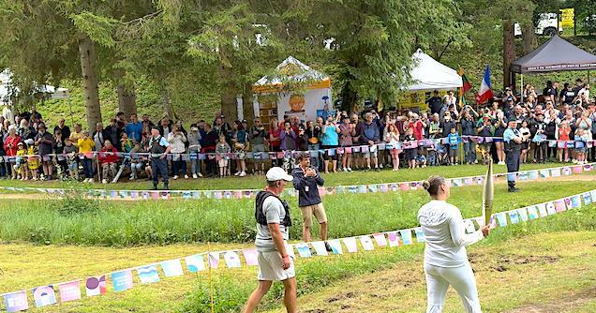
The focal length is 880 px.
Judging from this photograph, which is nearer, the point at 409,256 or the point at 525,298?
the point at 525,298

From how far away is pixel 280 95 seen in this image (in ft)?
88.9

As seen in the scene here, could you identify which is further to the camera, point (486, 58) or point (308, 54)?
point (486, 58)

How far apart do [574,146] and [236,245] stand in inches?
445

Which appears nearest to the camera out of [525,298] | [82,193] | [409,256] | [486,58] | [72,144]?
[525,298]

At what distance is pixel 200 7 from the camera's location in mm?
22896

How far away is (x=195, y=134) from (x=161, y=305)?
1394 cm

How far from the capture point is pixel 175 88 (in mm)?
22813

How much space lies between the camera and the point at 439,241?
8.27 meters

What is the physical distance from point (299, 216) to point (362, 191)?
2674 millimetres

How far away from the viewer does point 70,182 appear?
24602 mm

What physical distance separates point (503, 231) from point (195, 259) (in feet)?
22.1

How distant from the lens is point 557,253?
45.5 ft

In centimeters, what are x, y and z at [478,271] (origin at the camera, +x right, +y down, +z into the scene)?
(269, 171, 1300)

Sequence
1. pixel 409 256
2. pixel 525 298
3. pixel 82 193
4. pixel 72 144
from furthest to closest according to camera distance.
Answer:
pixel 72 144
pixel 82 193
pixel 409 256
pixel 525 298

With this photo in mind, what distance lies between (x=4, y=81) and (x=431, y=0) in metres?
14.8

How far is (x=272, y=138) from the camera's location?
25.8m

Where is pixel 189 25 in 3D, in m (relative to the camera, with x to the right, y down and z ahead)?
(-2.72, -3.30, 22.62)

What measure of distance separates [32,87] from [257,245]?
21157 millimetres

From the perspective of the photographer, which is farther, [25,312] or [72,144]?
[72,144]

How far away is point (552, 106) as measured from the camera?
25.6 metres

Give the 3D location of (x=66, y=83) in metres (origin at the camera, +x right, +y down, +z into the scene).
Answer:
(-9.20, -2.88, 35.89)

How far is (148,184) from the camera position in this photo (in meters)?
25.3
